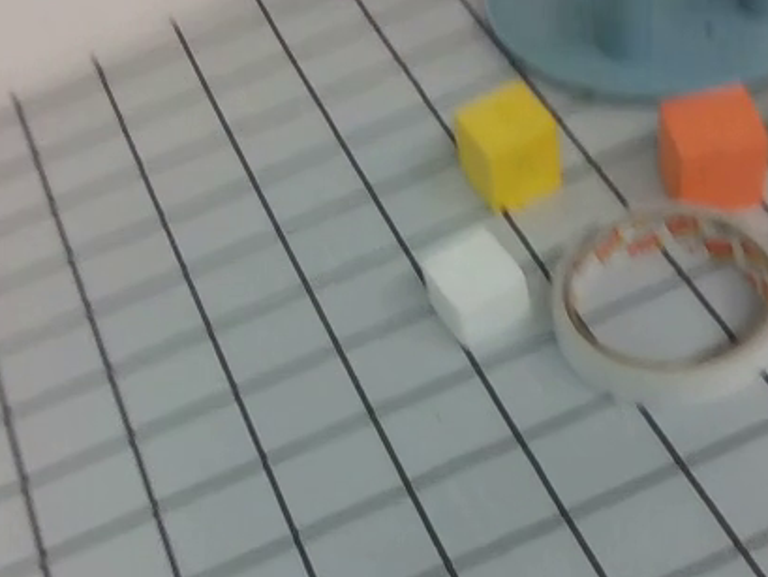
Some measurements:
From the small yellow toy @ 509,145 to the orange block @ 714,140 it is 3.4 inches.
The small yellow toy @ 509,145 has a width of 1.9 inches.
The camera sees the orange block @ 714,140 at a depth of 18.8 inches.
